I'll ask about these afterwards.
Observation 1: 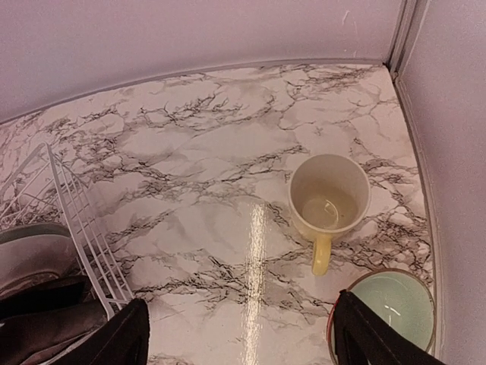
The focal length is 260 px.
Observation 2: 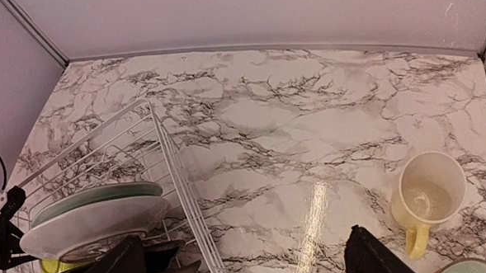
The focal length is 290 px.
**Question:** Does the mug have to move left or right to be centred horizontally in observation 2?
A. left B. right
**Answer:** A. left

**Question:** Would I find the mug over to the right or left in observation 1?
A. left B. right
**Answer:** B. right

